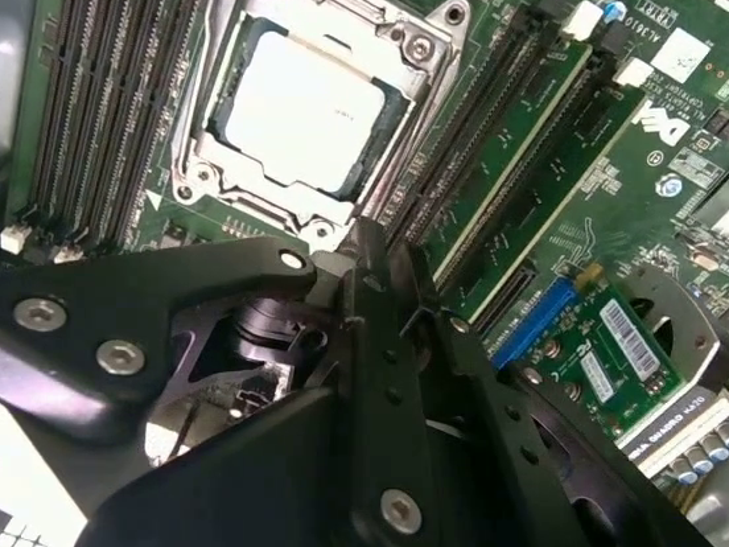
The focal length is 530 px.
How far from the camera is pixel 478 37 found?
6.38 inches

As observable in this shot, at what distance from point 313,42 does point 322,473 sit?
0.428 ft

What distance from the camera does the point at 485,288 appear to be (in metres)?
0.178

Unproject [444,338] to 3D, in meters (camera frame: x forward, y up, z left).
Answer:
(0.121, -0.015, -0.018)

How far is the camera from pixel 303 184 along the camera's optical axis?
0.597ft

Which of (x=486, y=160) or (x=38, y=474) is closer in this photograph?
(x=38, y=474)

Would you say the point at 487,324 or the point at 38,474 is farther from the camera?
the point at 487,324

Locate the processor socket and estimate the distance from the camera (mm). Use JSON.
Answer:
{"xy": [303, 110], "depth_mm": 169}

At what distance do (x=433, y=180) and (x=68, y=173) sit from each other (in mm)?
133

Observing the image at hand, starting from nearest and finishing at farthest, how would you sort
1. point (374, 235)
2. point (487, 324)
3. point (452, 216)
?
point (374, 235)
point (452, 216)
point (487, 324)

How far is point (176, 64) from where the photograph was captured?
16.8cm

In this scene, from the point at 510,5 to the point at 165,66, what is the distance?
0.359ft

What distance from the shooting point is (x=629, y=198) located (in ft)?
0.610

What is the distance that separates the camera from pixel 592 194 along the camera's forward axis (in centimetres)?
18.6

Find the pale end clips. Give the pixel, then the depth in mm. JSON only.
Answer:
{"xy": [583, 19], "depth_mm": 142}

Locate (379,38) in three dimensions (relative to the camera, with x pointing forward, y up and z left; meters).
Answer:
(0.159, 0.071, -0.005)

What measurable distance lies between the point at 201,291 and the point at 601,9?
0.138 metres

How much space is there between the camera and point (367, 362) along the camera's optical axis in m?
0.092

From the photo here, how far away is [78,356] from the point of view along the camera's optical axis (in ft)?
0.222
